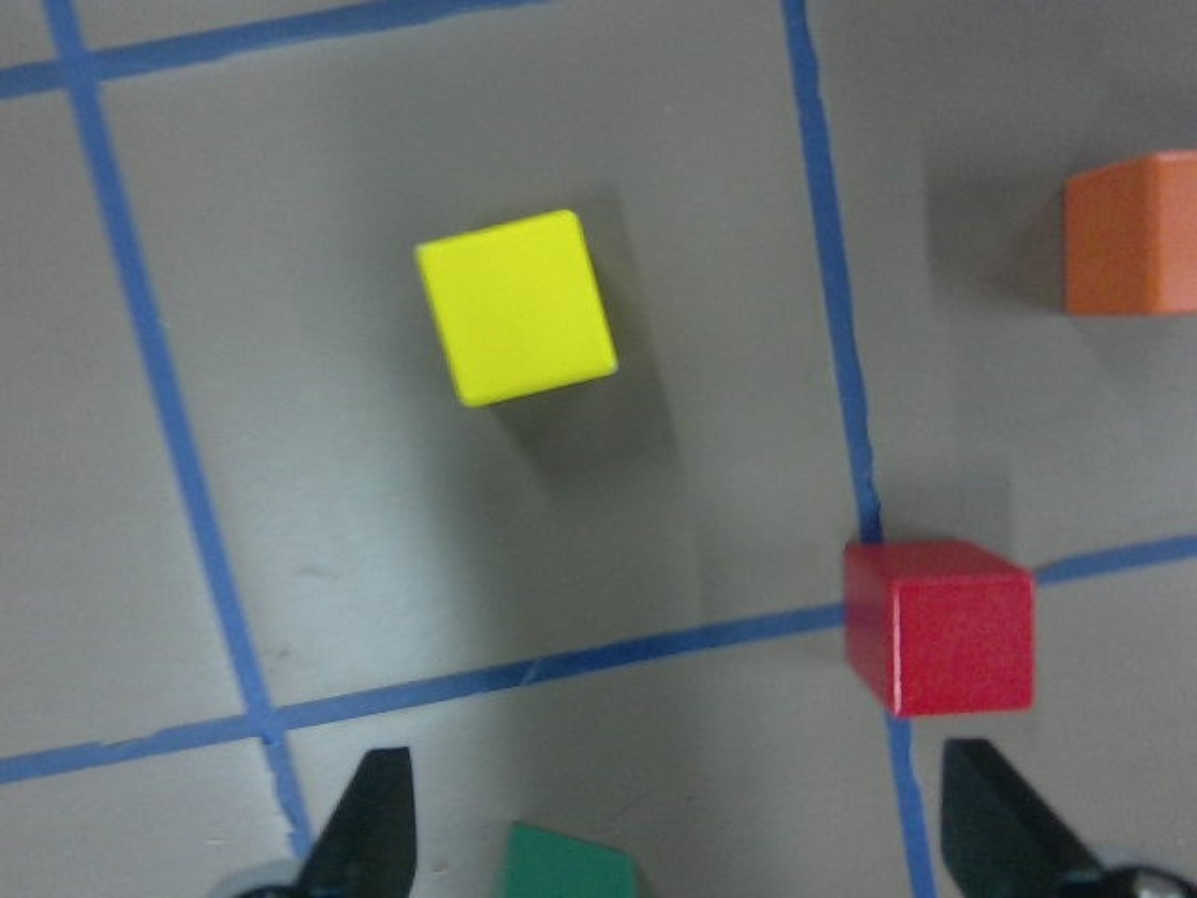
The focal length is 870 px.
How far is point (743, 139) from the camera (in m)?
0.303
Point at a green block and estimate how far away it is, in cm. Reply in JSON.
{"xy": [550, 865], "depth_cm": 32.2}
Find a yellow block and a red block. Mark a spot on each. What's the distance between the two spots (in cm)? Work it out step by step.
Yellow block: at (513, 290), depth ≈ 26.0 cm
Red block: at (941, 612), depth ≈ 28.2 cm
Offset across the image ≈ 17.0 cm
Depth offset = 28.2 − 26.0 = 2.2 cm
Total distance = √(offset across the image² + depth offset²) = √(17.0² + 2.2²) = 17.1 cm
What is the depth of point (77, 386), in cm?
30.7
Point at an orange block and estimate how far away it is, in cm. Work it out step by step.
Location: (1128, 210)
Edge pixels: (1130, 161), (1130, 313)
Size in the image = 313 − 161 = 152 px
Real size ≈ 4.7 cm
Distance from the camera = focal length × real size / size in the image = 870 × 4.7 / 152 = 26.9 cm
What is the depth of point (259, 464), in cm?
31.4
